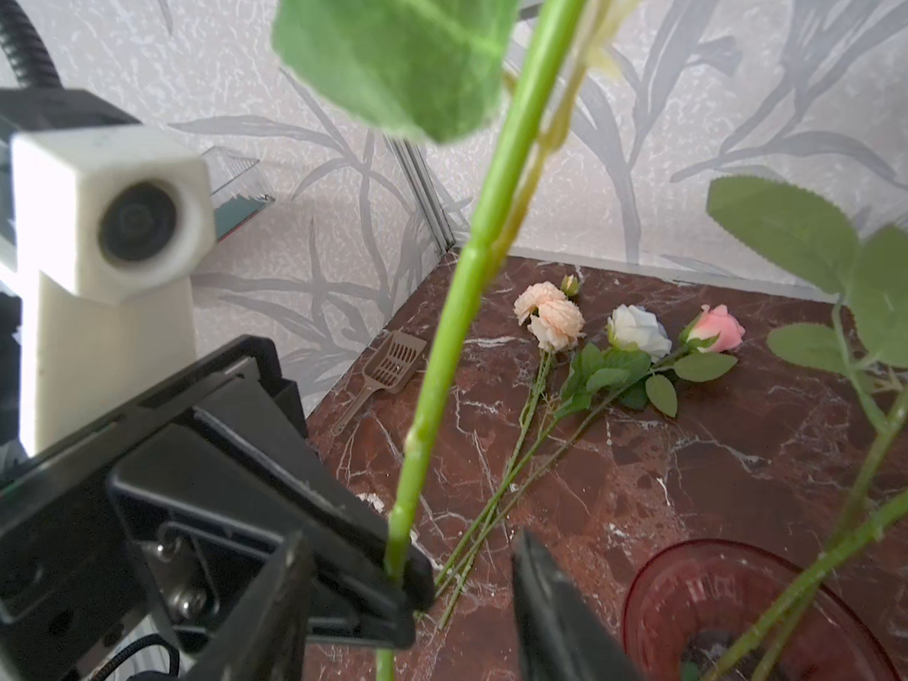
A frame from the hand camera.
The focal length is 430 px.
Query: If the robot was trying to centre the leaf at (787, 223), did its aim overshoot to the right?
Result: no
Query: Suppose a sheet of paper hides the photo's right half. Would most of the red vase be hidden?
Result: yes
